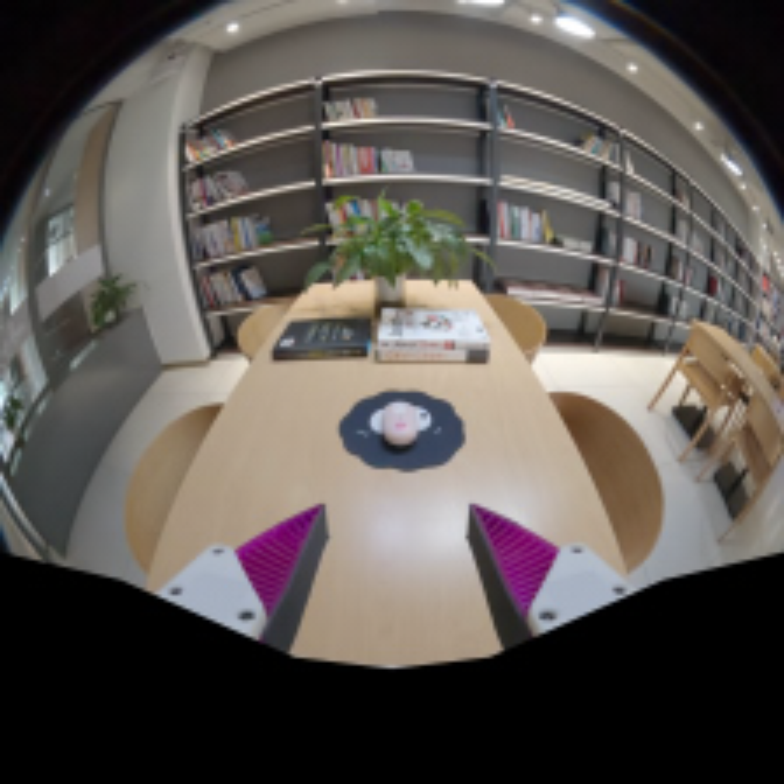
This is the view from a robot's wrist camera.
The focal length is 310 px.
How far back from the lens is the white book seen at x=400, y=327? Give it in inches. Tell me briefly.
The depth is 30 inches.
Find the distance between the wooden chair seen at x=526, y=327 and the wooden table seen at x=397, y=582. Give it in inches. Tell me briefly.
That's roughly 39 inches.
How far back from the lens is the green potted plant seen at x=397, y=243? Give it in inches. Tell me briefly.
That's 28 inches.
